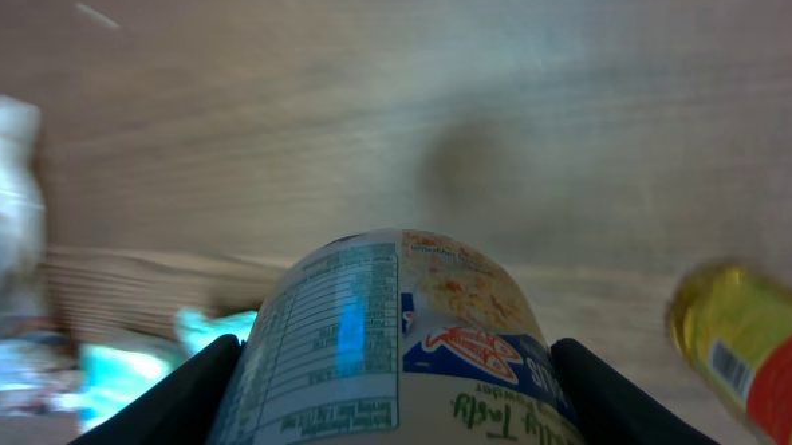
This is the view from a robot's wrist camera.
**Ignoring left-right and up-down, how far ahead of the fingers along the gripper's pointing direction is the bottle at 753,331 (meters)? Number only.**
0.088

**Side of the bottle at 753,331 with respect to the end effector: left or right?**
right

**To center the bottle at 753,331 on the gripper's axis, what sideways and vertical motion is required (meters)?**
0.162 right and 0.068 down

